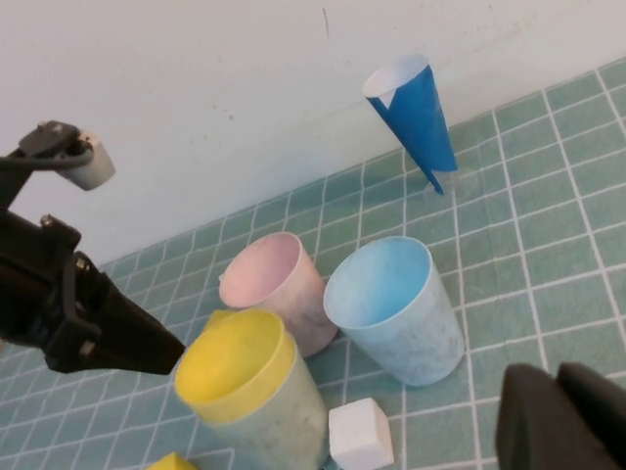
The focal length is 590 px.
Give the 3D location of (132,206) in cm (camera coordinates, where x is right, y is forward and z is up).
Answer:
(-22.5, 77.1, 4.9)

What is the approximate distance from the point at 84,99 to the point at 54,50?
60 millimetres

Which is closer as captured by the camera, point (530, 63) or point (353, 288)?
point (353, 288)

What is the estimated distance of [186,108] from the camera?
0.65m

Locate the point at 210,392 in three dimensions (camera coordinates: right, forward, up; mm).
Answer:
(-63, 393, -99)

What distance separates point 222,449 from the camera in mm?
460

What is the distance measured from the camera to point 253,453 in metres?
0.38

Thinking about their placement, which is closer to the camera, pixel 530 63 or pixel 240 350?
pixel 240 350

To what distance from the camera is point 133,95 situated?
2.137ft

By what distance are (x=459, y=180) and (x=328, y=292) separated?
0.643ft

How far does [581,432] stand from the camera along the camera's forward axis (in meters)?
0.09

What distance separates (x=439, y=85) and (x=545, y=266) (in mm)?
242

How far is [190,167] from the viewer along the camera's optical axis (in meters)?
0.71

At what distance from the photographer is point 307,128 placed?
2.113 feet

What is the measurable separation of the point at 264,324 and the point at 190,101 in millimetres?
337

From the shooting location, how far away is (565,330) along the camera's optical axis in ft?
1.23

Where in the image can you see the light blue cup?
(391, 305)

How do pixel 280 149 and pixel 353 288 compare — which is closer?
pixel 353 288
